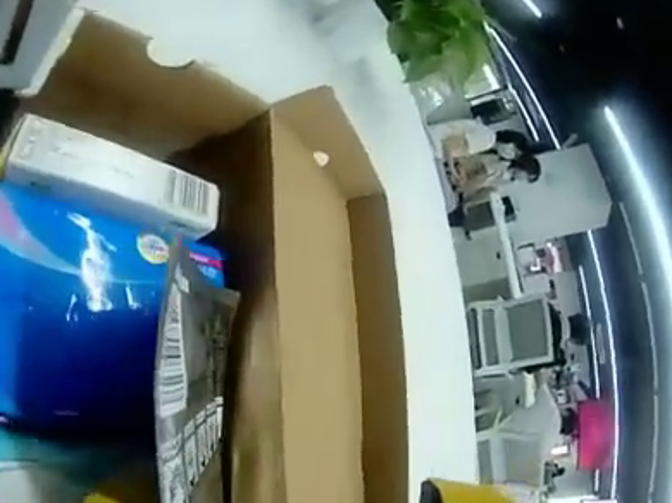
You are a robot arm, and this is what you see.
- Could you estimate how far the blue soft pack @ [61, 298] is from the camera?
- 0.113 m
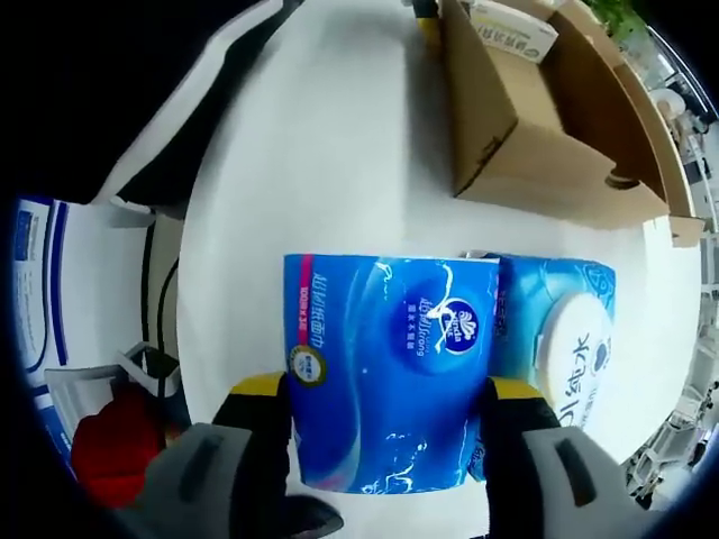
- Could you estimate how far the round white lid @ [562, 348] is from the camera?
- 0.080 m
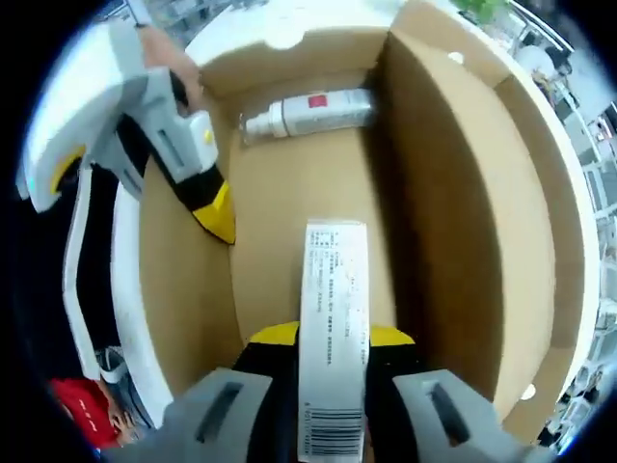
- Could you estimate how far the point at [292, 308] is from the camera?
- 0.147 m
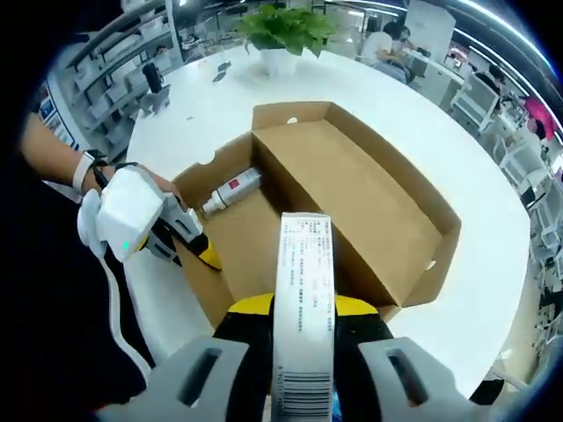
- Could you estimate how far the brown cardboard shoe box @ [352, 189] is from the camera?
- 0.227 m
